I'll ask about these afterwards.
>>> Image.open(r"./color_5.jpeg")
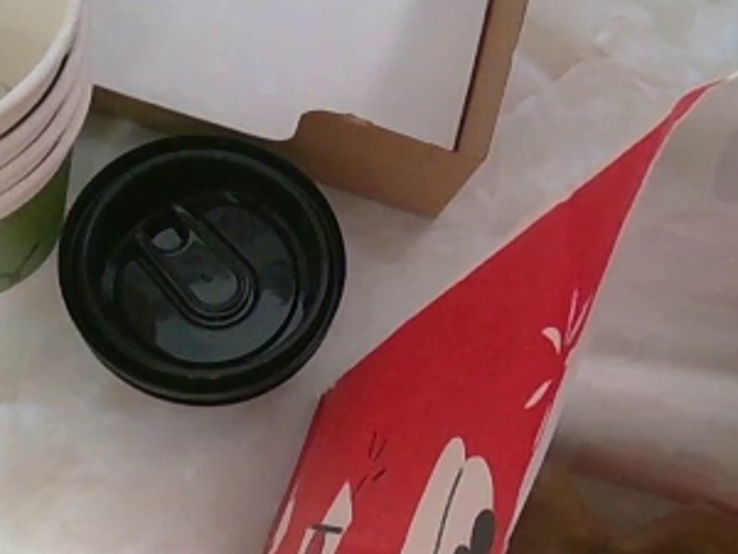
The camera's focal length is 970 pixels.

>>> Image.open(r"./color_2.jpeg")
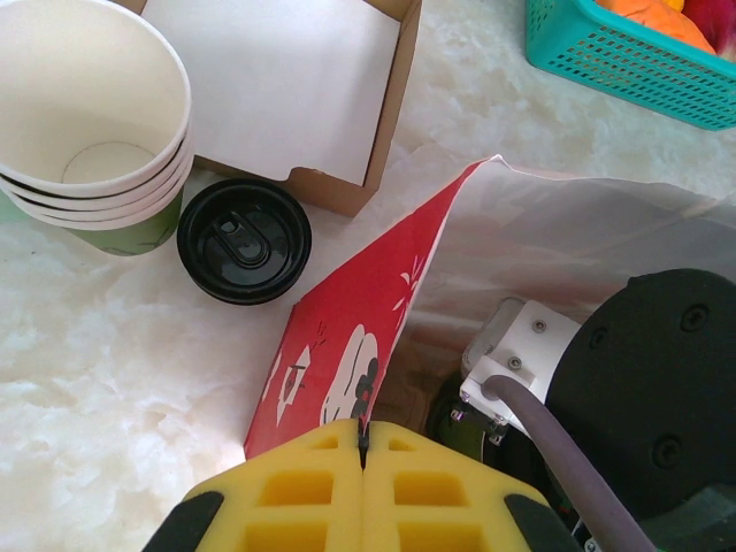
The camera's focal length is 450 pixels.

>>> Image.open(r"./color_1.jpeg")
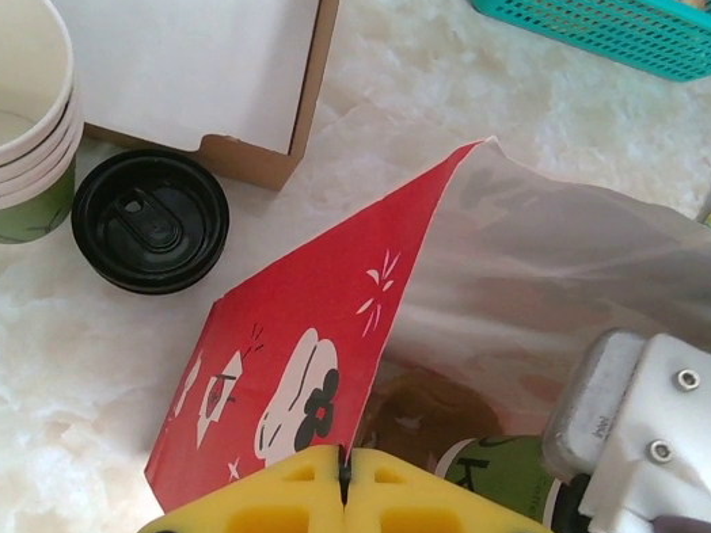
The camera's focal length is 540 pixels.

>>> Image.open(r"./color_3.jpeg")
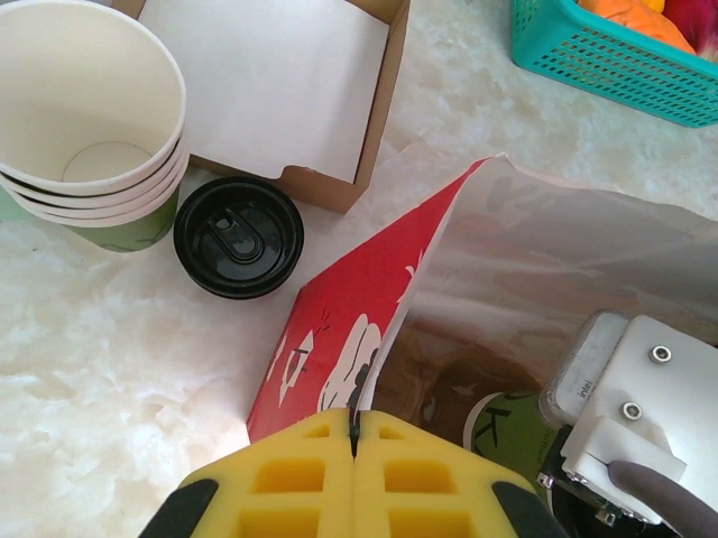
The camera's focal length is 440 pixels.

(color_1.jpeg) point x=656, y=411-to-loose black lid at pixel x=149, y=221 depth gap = 20.2 centimetres.
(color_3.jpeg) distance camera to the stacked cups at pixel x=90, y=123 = 25.5 centimetres.
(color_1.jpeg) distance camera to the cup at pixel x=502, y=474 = 23.0 centimetres.
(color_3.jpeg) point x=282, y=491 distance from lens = 7.4 centimetres.
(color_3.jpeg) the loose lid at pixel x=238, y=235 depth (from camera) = 32.7 centimetres.
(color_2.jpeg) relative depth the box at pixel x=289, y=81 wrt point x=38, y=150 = 14.3 centimetres.
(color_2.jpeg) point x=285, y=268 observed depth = 32.4 centimetres.
